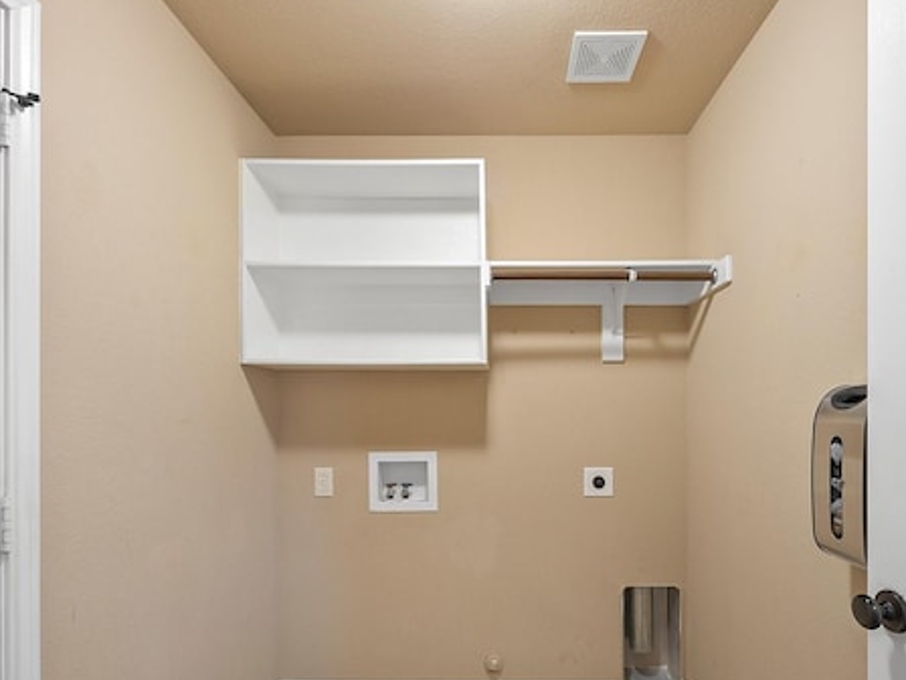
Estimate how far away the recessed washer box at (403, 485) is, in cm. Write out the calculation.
Endpoints: (368, 481), (437, 481)
Actual span ≈ 31.6 cm
Span in pixels = 437 - 368 = 69 px
Focal length ≈ 530 px
Depth = focal length × actual span / span in pixels = 530 × 31.6 / 69 = 242.7 cm
